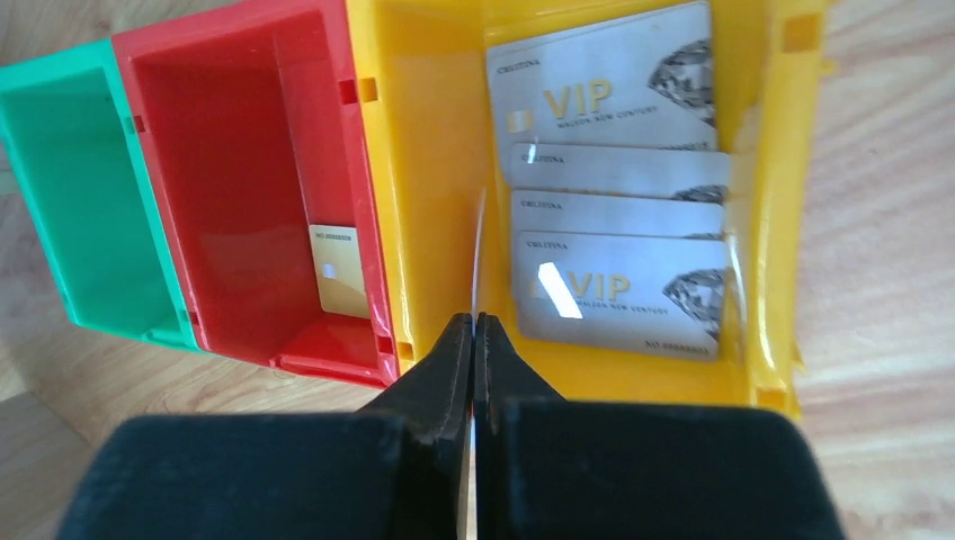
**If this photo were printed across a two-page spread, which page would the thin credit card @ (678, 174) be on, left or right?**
right

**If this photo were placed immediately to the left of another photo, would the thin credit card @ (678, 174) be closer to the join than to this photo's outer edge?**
yes

